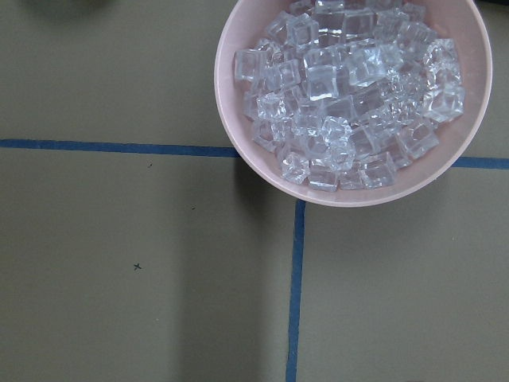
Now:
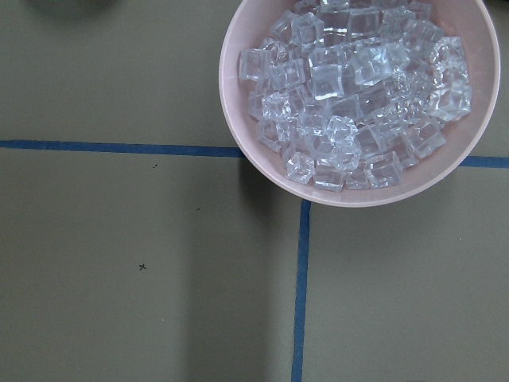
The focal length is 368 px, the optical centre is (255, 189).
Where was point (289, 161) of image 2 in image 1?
[284, 161]
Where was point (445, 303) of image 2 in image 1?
[438, 302]
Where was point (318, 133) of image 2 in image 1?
[313, 133]
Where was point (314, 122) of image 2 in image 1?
[309, 123]
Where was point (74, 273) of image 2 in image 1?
[68, 273]
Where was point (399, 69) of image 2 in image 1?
[393, 70]
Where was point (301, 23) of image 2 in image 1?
[296, 24]
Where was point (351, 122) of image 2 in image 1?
[346, 122]
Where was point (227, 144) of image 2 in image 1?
[222, 144]
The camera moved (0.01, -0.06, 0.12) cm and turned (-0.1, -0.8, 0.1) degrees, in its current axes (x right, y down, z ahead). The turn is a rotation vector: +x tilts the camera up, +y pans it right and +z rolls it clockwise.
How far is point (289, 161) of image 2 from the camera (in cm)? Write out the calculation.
Same point in image 1: (284, 161)
Lens distortion: small
Without the rotation = (284, 161) rotated by (0.1, 0.8, -0.1) degrees = (289, 160)
Disparity in y = 160 - 161 = -1 px, too small to triangulate
Estimated depth ≈ 31.6 cm
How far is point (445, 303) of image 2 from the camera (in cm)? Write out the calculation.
Same point in image 1: (438, 302)
Lens distortion: small
Without the rotation = (438, 302) rotated by (0.1, 0.8, -0.1) degrees = (445, 302)
Disparity in y = 302 - 303 = -1 px, too small to triangulate
Estimated depth ≈ 34.9 cm
